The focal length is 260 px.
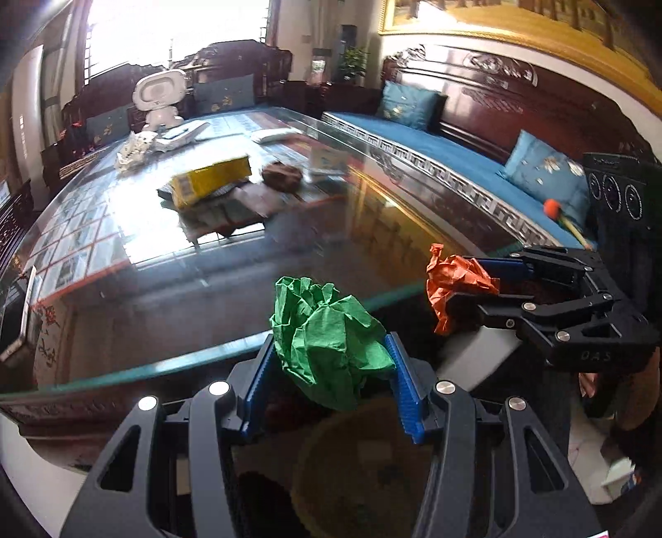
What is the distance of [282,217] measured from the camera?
1.010ft

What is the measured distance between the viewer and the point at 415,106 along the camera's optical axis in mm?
1335

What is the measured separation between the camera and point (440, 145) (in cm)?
114.0

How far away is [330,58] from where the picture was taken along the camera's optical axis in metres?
1.583

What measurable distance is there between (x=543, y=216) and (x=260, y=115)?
123.5 cm

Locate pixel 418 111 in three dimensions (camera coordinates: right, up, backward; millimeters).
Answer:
(563, 1073, -1331)

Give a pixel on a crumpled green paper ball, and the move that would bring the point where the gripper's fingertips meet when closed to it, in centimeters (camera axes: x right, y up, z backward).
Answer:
(327, 335), offset (-0.2, 1.1, 3.1)

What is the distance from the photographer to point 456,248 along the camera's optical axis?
296 millimetres

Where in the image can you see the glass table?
(173, 265)

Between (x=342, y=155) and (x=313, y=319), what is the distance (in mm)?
377

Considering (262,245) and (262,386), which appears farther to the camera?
(262,245)

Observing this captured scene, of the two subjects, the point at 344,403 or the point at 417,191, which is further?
the point at 417,191

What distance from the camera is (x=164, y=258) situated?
235 millimetres

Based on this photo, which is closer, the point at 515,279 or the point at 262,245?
the point at 515,279

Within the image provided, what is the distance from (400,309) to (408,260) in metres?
0.065

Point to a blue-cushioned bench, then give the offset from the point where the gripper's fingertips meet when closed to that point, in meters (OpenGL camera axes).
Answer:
(447, 161), offset (0.485, 0.521, -0.789)

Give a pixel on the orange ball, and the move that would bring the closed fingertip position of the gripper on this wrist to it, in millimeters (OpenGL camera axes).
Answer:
[455,286], offset (71, 29, -4)

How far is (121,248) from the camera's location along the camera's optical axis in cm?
24.1

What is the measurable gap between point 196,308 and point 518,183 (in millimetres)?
1244

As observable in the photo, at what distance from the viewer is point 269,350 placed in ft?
0.336

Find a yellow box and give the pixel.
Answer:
(211,179)

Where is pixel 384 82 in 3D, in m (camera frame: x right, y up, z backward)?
(0.432, 1.611, -1.635)
